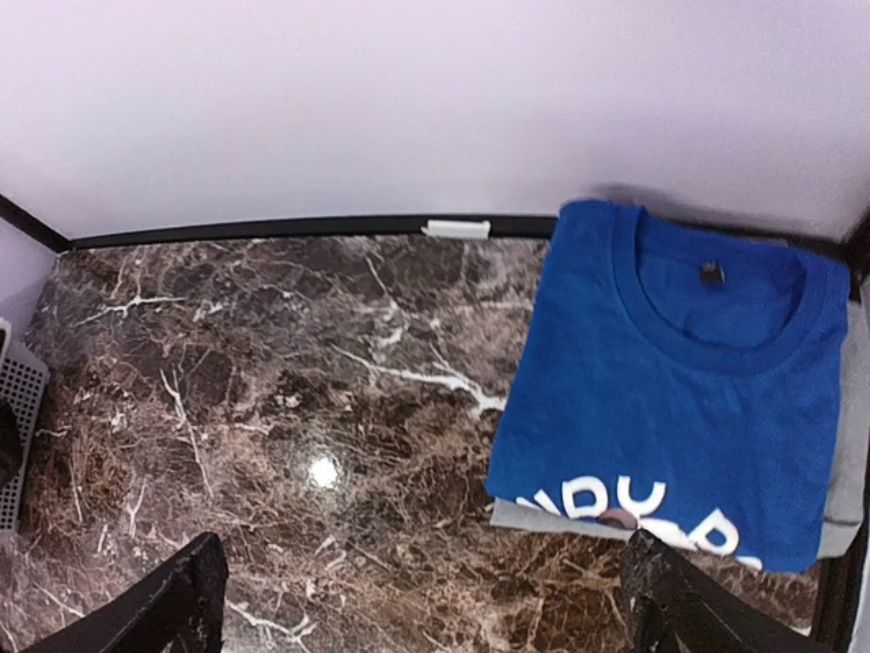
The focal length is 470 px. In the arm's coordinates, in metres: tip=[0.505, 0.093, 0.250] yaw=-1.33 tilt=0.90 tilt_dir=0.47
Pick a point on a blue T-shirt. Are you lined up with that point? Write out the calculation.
Blue T-shirt: pixel (680, 367)
Where the gripper would land, going straight down: (520, 532)
Offset right in the picture ≈ 0.111 m
Offset up in the picture ≈ 0.089 m
Picture right, in the arm's axes = (cos(yaw), sin(yaw)) = (cos(-1.33), sin(-1.33)) = (0.238, -0.971)
Picture up, in the arm's axes = (-sin(yaw), cos(yaw)) = (0.971, 0.238)
Move = offset right × picture right + offset up × picture up = 0.111 × (0.238, -0.971) + 0.089 × (0.971, 0.238) = (0.113, -0.087) m
New position = tip + move = (0.505, 0.093) + (0.113, -0.087) = (0.618, 0.006) m
Length of the move = √(0.113² + (-0.087)²) = 0.143 m
Lined up (within 0.02 m)? 0.143 ≥ 0.02, so no
